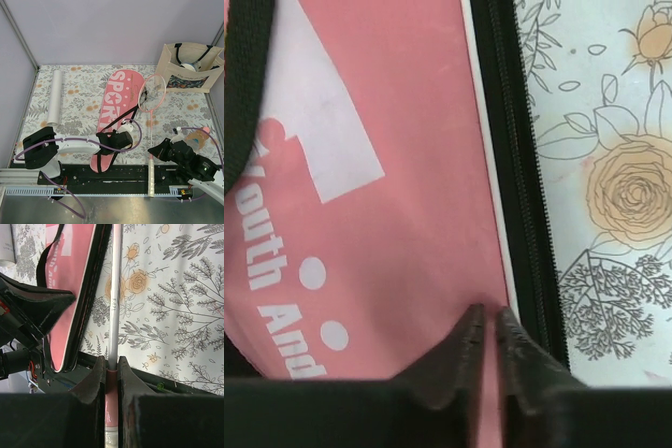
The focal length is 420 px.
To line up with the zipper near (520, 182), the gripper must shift right.
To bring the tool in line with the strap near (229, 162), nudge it left.
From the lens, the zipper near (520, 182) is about 15.0cm away.
